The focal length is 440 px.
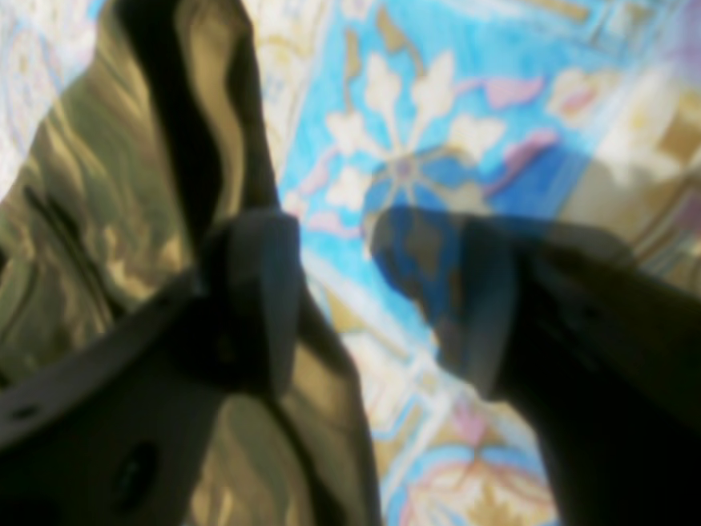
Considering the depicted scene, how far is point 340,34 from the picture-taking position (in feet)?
0.43

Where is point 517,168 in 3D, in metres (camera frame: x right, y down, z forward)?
(0.041, -0.023, 0.106)

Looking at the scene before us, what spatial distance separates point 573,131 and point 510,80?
20mm

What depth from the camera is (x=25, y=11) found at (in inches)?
10.08

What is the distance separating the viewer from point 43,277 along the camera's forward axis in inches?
10.37

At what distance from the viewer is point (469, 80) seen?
110mm

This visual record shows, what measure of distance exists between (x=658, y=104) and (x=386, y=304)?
86 mm

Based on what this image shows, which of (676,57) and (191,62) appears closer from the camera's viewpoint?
(676,57)

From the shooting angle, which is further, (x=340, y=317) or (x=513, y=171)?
(x=340, y=317)

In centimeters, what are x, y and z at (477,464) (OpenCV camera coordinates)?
(3.7, 5.9, 12.8)

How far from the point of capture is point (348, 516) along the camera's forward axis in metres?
0.16

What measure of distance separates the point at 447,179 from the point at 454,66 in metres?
0.03

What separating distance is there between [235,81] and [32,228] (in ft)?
0.63

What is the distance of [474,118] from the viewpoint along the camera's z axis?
11.1cm

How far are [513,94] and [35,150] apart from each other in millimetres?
275

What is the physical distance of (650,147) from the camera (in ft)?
0.29

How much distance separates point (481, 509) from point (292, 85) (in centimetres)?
14.6

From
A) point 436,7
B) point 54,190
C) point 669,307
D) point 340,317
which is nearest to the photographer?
point 669,307

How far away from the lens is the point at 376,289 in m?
0.14

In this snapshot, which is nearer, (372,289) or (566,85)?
(566,85)

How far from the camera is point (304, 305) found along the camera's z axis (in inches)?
6.25

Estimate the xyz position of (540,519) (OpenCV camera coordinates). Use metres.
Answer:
(0.052, 0.070, 0.117)

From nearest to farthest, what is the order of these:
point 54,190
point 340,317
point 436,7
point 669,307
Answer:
1. point 669,307
2. point 436,7
3. point 340,317
4. point 54,190
